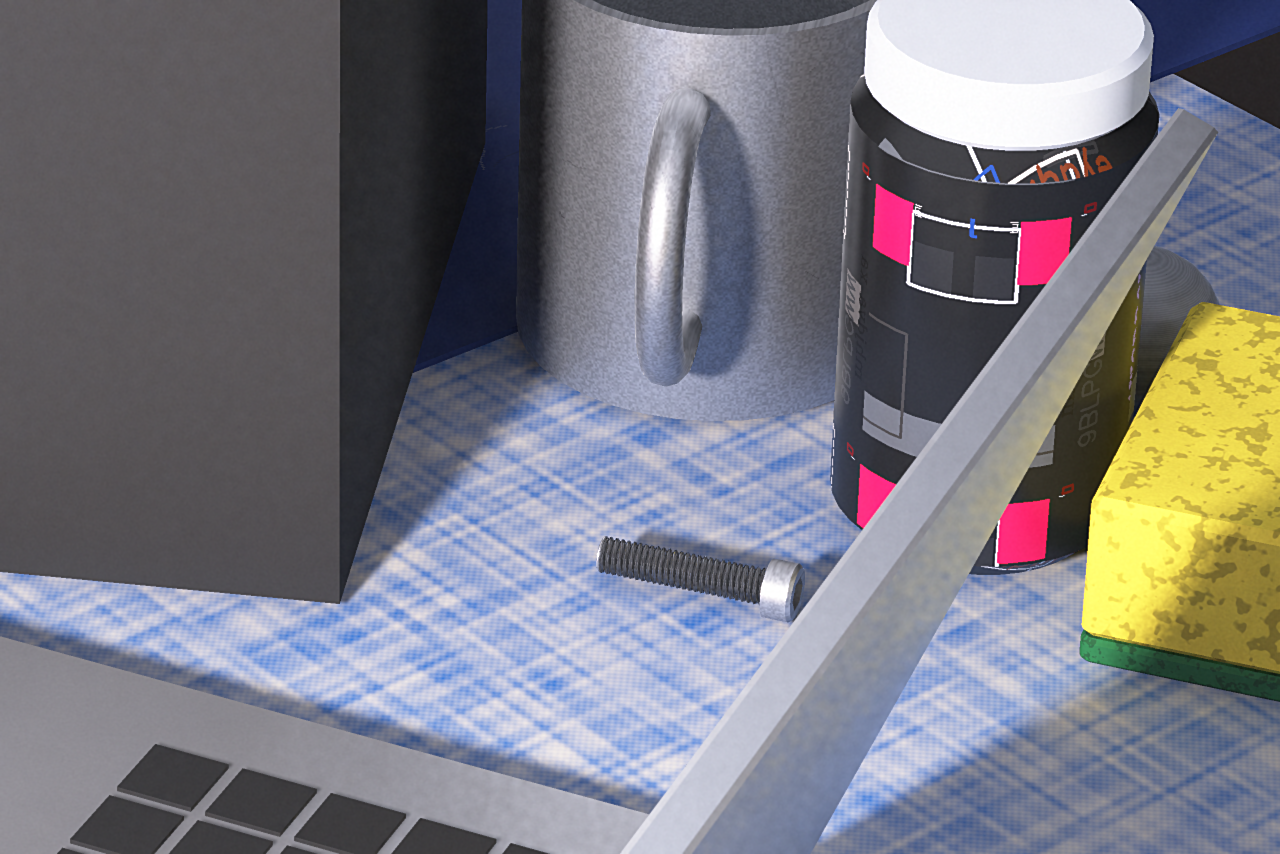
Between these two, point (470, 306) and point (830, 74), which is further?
point (470, 306)

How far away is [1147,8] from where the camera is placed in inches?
55.15

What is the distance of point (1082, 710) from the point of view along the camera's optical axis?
44.93 inches

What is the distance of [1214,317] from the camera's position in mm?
1198

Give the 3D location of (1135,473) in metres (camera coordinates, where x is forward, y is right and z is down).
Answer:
(1.144, 0.100, 0.009)

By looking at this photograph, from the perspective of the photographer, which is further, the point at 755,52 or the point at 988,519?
the point at 755,52

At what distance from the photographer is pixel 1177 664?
1.148 meters

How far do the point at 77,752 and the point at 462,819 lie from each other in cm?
7.8

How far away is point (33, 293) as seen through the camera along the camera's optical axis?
1134mm

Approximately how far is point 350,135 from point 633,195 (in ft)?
0.333

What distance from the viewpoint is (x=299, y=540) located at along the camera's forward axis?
1157 millimetres

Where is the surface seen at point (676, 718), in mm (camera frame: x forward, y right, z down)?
(1135, 7, 59)

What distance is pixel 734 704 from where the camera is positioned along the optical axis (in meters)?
0.808

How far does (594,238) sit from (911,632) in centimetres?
26.4

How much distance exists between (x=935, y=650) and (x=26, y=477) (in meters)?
0.190

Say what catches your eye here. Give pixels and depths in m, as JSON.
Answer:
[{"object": "bolt", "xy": [708, 575], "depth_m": 1.165}]

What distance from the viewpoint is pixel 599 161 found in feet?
3.952
